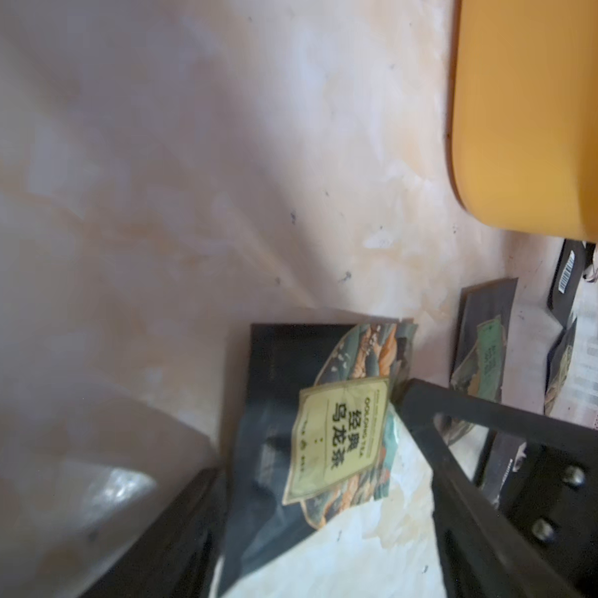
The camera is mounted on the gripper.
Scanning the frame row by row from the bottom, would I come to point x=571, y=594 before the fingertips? yes
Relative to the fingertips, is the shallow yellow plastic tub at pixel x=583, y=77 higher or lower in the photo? higher
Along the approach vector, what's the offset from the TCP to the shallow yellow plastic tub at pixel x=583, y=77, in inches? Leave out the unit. 2.1
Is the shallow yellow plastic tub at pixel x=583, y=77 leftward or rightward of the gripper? right
